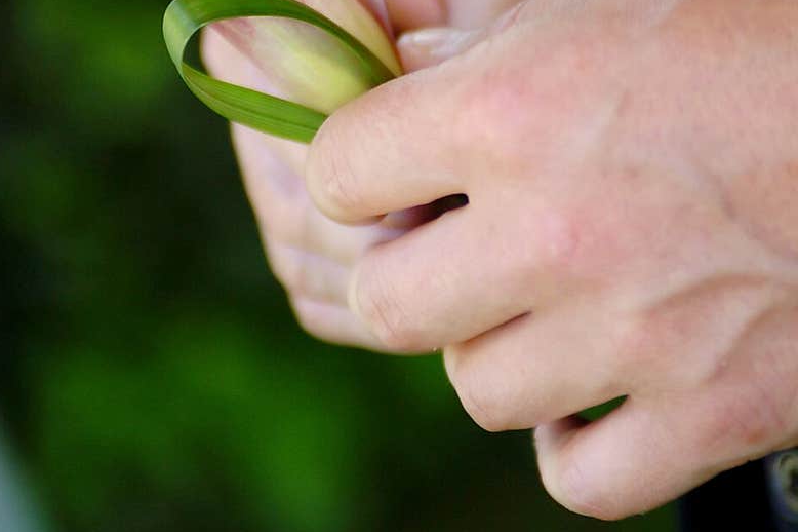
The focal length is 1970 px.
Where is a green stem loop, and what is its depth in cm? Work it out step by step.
Position in the image: (237, 95)
Endpoints: (165, 21), (381, 83)
Span in the image = √((381 − 165)² + (83 − 21)²) = 225 px
Physical span ≈ 4.1 cm
Distance = focal length × physical span ÷ span in the image = 1970 × 4.1 ÷ 225 = 35.9 cm
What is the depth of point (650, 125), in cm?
32.9
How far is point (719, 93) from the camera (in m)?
0.327
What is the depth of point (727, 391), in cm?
34.4
